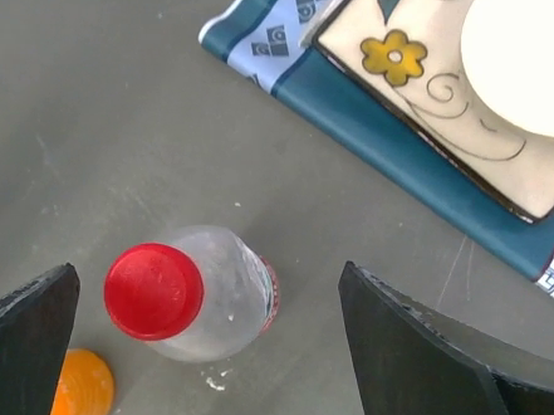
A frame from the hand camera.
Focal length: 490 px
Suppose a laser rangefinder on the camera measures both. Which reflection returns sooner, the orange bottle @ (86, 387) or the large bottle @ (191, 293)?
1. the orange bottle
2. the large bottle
2
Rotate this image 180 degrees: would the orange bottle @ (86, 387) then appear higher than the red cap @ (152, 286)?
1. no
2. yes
2
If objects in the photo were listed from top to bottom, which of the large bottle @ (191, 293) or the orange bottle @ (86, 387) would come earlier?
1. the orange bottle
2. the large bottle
2
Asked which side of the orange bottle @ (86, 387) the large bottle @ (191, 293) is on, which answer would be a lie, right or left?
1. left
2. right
1
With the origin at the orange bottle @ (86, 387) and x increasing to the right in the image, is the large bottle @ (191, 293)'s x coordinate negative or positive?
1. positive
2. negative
1
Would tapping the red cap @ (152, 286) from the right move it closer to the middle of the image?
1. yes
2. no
2
